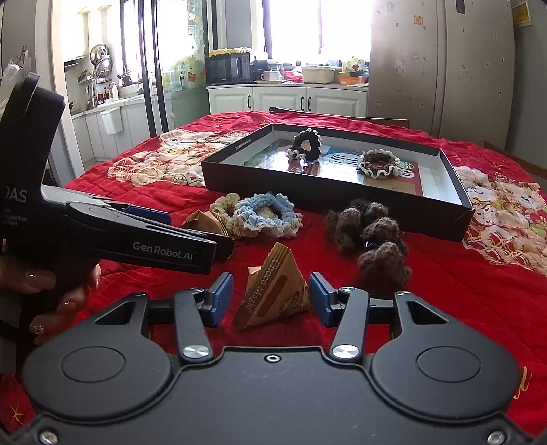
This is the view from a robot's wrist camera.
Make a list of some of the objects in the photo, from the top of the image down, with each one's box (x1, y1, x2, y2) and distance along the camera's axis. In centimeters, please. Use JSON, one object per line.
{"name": "black microwave", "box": [205, 53, 252, 86], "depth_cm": 186.9}
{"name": "white mug", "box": [261, 70, 282, 81], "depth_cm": 185.5}
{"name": "white kitchen cabinet", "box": [209, 86, 254, 114], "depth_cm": 197.7}
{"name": "white kitchen cabinet", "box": [252, 86, 307, 112], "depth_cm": 178.8}
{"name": "white kitchen cabinet", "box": [305, 87, 368, 117], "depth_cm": 166.1}
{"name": "white kitchen cabinet", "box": [125, 102, 150, 146], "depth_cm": 223.8}
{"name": "white kitchen cabinet", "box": [114, 106, 133, 154], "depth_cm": 254.3}
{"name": "white kitchen cabinet", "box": [95, 112, 118, 159], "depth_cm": 272.3}
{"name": "white kitchen cabinet", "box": [85, 113, 106, 160], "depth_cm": 271.9}
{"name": "white kitchen cabinet", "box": [72, 115, 95, 163], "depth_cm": 266.4}
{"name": "black shallow box", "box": [202, 124, 474, 241], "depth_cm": 38.3}
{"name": "cream scrunchie", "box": [210, 193, 241, 237], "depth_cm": 26.2}
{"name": "blue and white scrunchie", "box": [233, 193, 303, 238], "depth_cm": 22.3}
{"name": "brown fuzzy scrunchie", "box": [325, 199, 412, 299], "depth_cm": 20.7}
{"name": "brown triangular snack packet", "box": [181, 210, 234, 261], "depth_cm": 20.7}
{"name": "brown triangular snack packet", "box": [233, 242, 309, 330], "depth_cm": 14.7}

